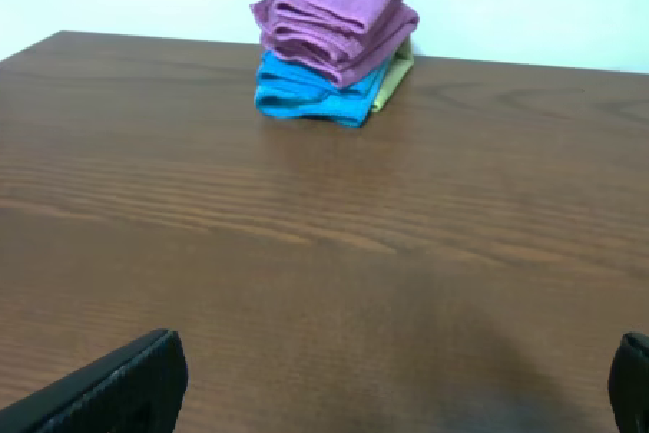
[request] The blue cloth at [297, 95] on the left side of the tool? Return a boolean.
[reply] True
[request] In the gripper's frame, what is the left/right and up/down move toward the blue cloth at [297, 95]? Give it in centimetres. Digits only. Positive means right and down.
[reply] -9.5, 4.3
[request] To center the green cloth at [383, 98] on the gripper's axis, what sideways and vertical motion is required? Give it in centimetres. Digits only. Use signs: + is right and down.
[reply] -1.2, 5.6
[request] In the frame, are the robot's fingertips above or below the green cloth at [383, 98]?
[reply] Below
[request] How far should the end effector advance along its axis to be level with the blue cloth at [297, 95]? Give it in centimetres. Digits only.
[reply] 37.6
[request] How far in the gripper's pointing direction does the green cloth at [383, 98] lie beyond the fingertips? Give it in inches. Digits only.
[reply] 16.3
